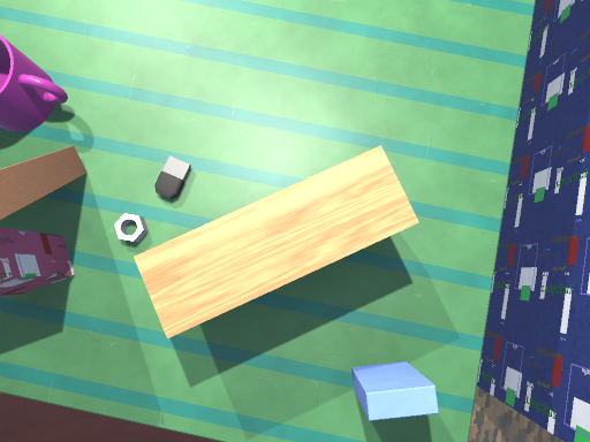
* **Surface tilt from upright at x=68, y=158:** 0°
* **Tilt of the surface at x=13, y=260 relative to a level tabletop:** 90°
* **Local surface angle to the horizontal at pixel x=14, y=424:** 90°
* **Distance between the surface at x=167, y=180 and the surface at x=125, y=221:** 59 mm
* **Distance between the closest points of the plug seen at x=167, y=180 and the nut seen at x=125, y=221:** 28 mm
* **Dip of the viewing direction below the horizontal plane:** 83°
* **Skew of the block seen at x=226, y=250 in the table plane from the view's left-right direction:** 25°
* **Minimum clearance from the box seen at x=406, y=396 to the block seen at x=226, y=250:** 102 mm
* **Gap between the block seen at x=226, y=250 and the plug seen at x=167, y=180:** 56 mm
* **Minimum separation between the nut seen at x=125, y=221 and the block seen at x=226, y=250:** 40 mm
